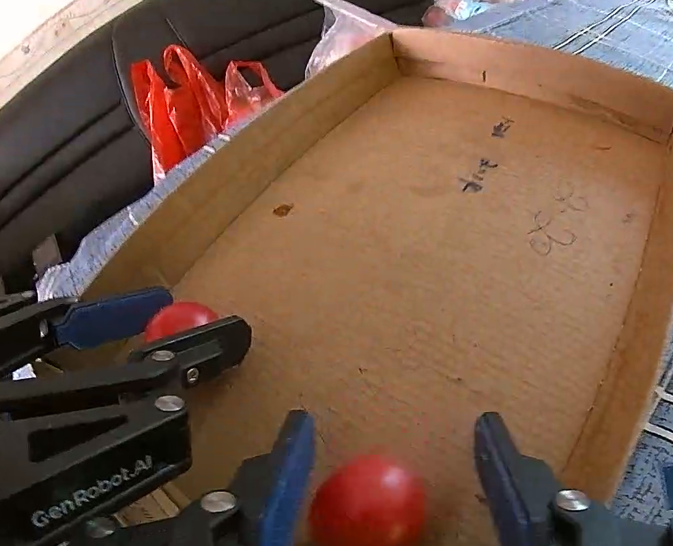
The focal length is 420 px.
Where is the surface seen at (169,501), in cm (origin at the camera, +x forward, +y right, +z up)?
(13.0, -6.4, -8.1)

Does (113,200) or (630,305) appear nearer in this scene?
(630,305)

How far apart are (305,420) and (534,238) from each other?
120mm

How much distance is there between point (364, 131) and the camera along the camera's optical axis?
24.2 centimetres

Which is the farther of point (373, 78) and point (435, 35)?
point (373, 78)

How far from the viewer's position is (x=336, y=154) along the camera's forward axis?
235 millimetres

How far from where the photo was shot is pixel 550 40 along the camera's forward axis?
0.281 meters

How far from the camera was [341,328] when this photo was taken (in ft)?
0.530

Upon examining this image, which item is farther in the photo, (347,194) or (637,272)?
(347,194)

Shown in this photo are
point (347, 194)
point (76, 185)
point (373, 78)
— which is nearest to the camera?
point (347, 194)

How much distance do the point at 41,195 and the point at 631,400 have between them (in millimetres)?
1236

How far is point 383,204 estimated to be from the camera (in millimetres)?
198

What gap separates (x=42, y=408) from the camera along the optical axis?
3.30 inches

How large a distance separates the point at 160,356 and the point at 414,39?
0.837 feet

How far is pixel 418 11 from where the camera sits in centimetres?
92.8

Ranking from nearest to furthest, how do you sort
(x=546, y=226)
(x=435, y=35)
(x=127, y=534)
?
(x=127, y=534) → (x=546, y=226) → (x=435, y=35)

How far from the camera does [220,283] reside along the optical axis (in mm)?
196

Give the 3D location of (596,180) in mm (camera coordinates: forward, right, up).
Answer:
(175, 126, 49)

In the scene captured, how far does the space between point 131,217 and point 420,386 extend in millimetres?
205

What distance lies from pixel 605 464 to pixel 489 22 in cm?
37.5

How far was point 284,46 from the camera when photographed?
2.982 feet

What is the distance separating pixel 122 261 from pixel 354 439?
132 mm

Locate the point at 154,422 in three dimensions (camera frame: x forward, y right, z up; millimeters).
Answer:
(80, -40, -30)
